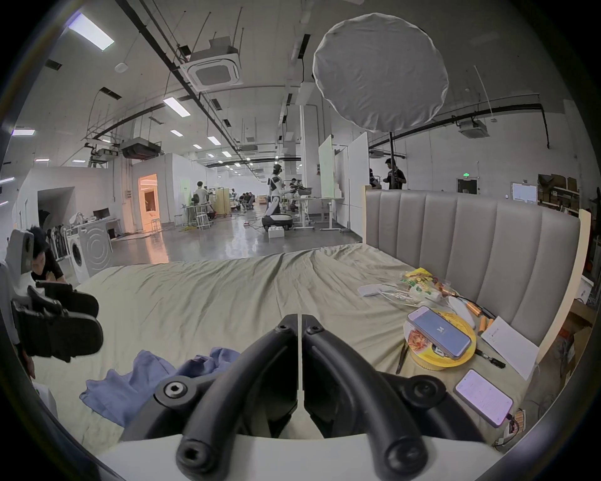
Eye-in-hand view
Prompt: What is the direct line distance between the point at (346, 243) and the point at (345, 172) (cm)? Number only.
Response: 158.2

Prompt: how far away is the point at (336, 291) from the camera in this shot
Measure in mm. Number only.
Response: 605

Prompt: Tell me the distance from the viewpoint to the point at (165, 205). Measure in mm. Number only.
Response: 5552

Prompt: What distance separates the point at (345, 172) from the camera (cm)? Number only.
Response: 347.2

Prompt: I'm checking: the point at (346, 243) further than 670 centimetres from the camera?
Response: no

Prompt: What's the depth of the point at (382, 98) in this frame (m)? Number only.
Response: 0.787

